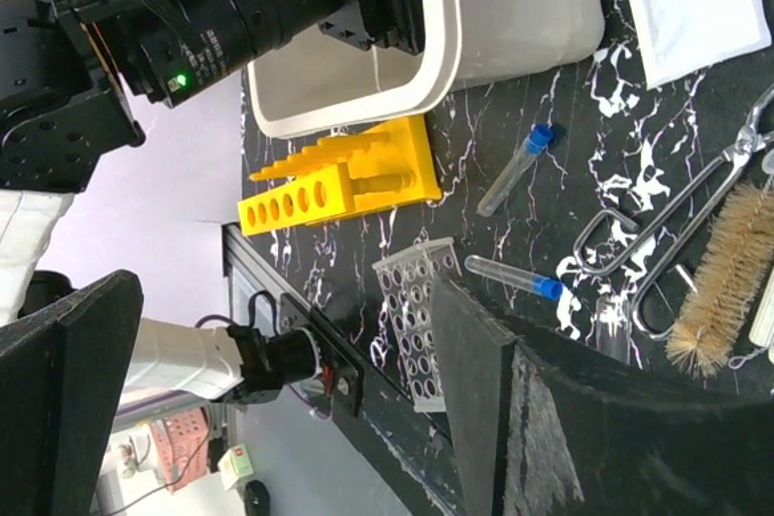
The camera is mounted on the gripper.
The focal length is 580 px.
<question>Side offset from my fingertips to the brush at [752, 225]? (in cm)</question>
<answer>21.1 cm right</answer>
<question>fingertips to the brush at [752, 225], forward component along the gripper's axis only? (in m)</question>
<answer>~0.080 m</answer>
